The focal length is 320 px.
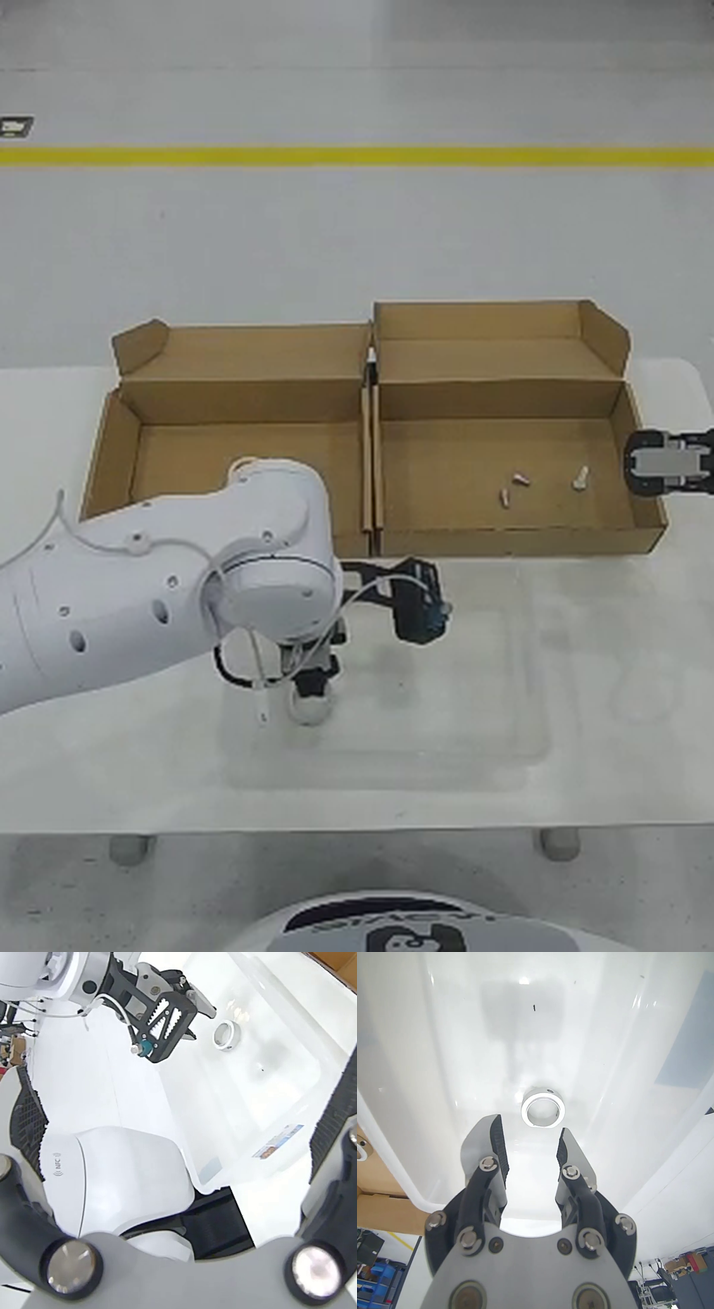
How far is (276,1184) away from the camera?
40.5 cm

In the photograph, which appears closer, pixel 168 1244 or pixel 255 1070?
pixel 255 1070

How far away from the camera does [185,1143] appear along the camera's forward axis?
0.400 m

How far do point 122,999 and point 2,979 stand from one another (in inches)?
4.48

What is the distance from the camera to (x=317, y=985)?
14.48 inches

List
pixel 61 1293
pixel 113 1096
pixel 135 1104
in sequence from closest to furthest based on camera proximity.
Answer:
1. pixel 61 1293
2. pixel 135 1104
3. pixel 113 1096

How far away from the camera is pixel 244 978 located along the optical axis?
0.467m

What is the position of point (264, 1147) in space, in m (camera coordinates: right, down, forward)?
(0.085, 0.018, 0.345)

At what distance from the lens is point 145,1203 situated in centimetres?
52.2

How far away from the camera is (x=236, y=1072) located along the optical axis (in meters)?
0.479

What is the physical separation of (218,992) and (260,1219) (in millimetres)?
349

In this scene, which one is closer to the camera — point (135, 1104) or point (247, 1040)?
point (247, 1040)

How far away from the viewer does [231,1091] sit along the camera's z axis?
1.592 feet

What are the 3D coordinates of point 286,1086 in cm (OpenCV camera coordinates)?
(13.0, -5.2, 39.9)

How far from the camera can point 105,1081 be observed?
2836 mm

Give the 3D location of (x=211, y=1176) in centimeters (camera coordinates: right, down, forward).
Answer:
(3.5, 5.4, 41.6)

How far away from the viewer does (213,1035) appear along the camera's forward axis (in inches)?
19.86

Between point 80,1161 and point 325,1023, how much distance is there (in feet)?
1.290

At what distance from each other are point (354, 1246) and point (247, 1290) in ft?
0.078

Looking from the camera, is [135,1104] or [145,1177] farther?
[135,1104]

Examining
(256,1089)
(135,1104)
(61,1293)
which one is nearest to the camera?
(61,1293)

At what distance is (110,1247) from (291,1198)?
1.152 ft

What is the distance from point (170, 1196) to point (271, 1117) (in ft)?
0.741
